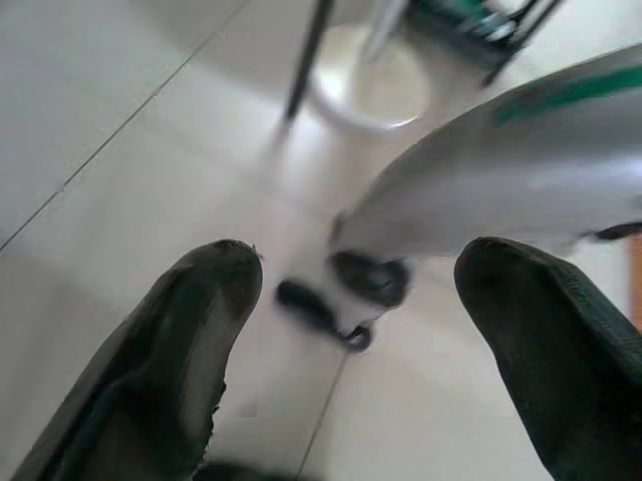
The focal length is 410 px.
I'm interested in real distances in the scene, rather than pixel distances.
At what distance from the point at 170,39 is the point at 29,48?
28.5 centimetres

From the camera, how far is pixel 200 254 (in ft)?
0.288

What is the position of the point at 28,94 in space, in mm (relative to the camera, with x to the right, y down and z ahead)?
(-597, -294, 811)

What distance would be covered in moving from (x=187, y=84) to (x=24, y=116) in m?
0.323

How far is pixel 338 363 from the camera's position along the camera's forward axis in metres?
0.726

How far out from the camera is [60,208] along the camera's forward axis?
75.2 cm

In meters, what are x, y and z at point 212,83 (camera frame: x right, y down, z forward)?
(-0.249, -0.351, 0.906)

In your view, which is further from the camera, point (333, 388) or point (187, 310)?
point (333, 388)

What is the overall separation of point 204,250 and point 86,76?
952 millimetres

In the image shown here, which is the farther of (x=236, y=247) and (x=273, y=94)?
(x=273, y=94)

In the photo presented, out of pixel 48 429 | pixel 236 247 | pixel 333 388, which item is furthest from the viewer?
pixel 333 388

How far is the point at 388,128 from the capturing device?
94.0 centimetres

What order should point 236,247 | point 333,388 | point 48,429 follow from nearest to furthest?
point 48,429 → point 236,247 → point 333,388

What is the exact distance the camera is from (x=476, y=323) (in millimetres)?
96

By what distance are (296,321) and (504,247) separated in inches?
26.82

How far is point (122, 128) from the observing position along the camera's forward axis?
2.699 ft

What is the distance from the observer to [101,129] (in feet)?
2.644

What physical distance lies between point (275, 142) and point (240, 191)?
14.3 centimetres

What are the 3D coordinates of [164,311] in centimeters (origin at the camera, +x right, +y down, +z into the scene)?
(-2.6, 1.2, 6.7)

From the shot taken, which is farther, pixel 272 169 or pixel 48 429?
pixel 272 169

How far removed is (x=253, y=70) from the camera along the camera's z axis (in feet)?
3.102

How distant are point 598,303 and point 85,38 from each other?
1088 millimetres

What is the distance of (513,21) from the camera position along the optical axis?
99.9 centimetres
